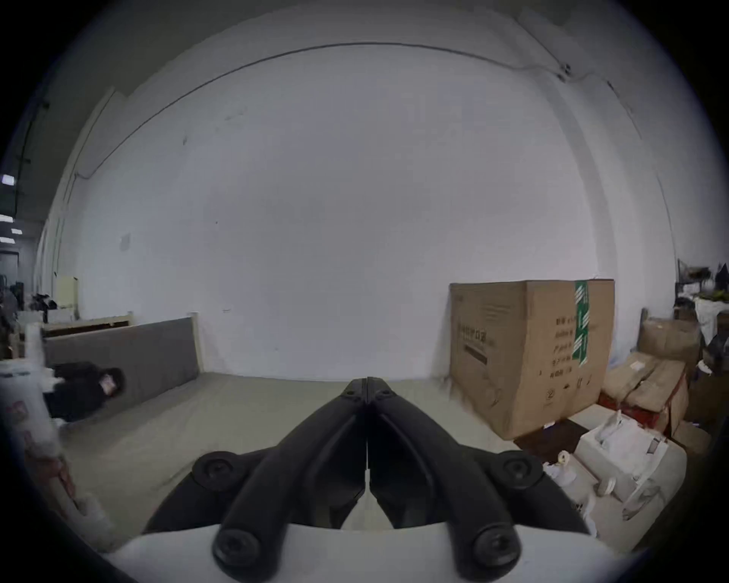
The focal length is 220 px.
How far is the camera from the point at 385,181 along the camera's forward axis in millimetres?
1063

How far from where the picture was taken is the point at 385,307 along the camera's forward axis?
1.081 metres

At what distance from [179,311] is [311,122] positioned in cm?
151.0

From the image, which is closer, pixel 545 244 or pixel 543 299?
pixel 543 299

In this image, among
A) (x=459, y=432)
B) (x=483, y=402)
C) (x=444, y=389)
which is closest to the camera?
(x=459, y=432)

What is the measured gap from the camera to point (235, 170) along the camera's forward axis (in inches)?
42.74

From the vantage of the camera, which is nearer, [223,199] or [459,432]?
[459,432]

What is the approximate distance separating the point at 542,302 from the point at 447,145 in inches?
42.38

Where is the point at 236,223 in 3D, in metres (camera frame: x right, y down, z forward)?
(-0.755, -0.405, 1.091)

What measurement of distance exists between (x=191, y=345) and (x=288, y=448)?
1.437m

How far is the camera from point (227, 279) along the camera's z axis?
1098 mm

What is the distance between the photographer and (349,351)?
3.566 ft

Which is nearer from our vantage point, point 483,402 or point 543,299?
point 543,299

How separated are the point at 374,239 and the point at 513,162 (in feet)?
3.570

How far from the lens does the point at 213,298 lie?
1101mm

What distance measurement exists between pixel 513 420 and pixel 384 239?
0.955m

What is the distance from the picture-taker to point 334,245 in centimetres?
108.1

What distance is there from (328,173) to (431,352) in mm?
1121

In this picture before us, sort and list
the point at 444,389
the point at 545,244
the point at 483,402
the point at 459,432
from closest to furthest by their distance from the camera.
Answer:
1. the point at 459,432
2. the point at 483,402
3. the point at 444,389
4. the point at 545,244

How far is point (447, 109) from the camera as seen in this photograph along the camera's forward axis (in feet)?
3.352

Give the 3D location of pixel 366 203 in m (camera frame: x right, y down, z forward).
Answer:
(0.009, -0.463, 1.070)

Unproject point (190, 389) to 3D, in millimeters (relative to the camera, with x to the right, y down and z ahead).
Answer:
(-906, 507, 804)

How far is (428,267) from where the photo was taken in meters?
1.071
